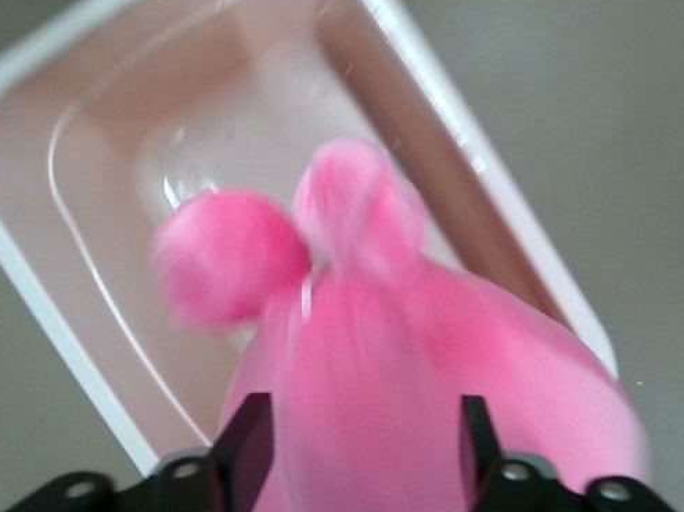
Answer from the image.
Input: Sideways, where's the box at column 111, row 103 compared to the fingertips?
a: right by 7.2 inches
b: left by 7.2 inches
Output: b
Input: How far off is the toy at column 374, row 353 from the hand's fingertips?
a: 0.8 inches
b: 1.3 inches
Output: b
Input: 10 inches forward along the gripper axis — would that still leave it short of the box at column 111, row 103?
a: No
b: Yes
Output: a
Input: Vertically, in the tool's frame, how far is it from the tool tip's line to the box at column 111, row 103?
a: down by 4.8 inches
b: up by 4.8 inches
Output: b
